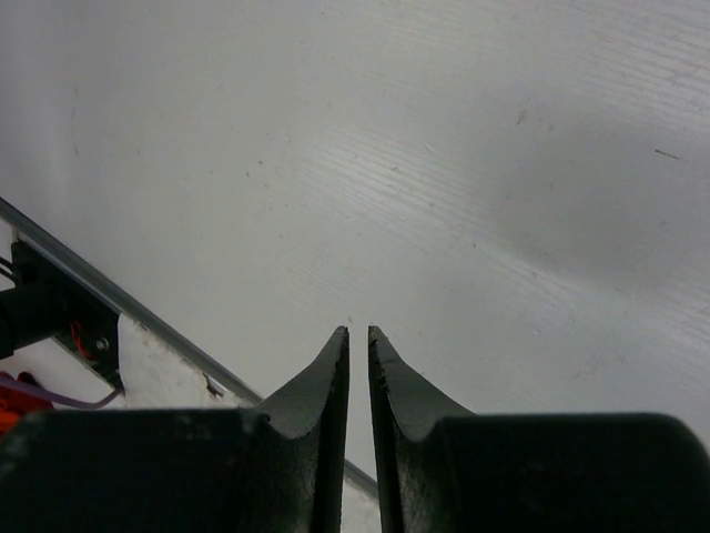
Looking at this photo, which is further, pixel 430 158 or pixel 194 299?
pixel 194 299

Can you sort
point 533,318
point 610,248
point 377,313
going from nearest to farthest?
point 610,248 → point 533,318 → point 377,313

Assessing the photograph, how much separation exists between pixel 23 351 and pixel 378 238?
600 mm

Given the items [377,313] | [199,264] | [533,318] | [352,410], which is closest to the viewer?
[533,318]

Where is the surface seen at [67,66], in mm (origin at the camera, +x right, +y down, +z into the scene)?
(-260, -181, 377)

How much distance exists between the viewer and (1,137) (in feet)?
1.550

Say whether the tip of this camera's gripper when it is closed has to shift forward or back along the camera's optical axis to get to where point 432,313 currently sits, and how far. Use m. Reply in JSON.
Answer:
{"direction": "forward", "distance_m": 0.112}

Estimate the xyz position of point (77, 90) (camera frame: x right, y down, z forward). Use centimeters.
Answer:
(-25.3, -16.1, 38.0)

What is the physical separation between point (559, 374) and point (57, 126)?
0.478 m

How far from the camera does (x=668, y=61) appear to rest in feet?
0.569

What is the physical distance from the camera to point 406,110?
234 millimetres

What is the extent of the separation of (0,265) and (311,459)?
62.0 cm

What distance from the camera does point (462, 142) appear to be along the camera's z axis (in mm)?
224

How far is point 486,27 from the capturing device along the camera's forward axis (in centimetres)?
20.3

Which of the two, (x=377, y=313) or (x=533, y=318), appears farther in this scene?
(x=377, y=313)

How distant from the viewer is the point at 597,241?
0.672 feet

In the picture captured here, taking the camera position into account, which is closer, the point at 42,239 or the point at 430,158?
the point at 430,158

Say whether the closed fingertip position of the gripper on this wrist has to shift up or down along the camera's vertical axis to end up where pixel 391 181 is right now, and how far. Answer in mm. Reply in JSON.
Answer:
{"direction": "up", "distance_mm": 71}

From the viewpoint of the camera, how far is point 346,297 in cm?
29.0

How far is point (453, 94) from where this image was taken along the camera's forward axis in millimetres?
219

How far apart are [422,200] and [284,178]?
9.9 centimetres

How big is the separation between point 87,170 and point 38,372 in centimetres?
35.3

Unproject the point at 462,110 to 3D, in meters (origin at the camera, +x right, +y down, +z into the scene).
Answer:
(0.050, -0.082, 0.219)

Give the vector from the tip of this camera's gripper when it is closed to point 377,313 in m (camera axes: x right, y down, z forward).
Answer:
(0.010, 0.008, 0.132)

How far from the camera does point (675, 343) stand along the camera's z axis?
200mm

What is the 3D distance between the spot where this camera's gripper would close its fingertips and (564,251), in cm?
12.2

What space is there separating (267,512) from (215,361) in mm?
358
